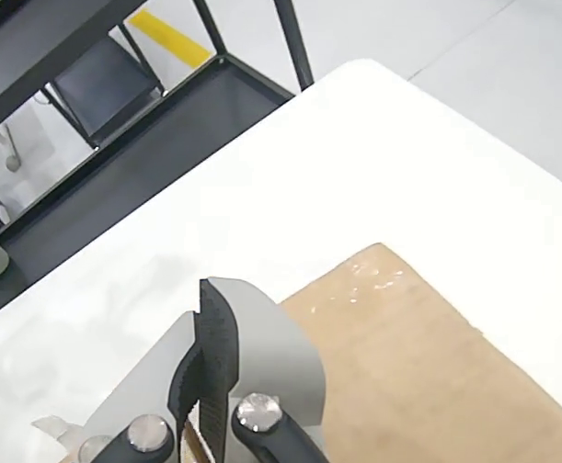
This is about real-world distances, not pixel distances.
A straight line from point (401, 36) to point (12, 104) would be 123.0 cm long.
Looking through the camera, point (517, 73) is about 124.5 cm away.
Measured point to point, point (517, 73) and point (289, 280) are 111.0 cm apart.
